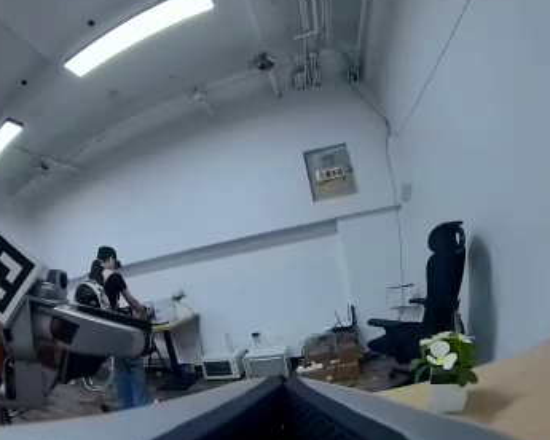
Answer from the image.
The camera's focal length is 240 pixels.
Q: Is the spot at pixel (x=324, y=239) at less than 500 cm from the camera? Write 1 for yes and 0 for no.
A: 1
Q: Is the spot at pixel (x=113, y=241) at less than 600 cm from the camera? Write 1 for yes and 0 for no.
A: 1
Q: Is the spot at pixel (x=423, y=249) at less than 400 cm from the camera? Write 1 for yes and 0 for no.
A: 1
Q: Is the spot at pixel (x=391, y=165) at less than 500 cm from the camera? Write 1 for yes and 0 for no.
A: 1
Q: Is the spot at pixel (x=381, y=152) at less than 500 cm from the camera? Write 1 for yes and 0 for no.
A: 1
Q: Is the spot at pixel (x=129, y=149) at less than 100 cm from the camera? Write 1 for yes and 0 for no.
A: 0
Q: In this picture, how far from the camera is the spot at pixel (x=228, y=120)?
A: Roughly 263 cm
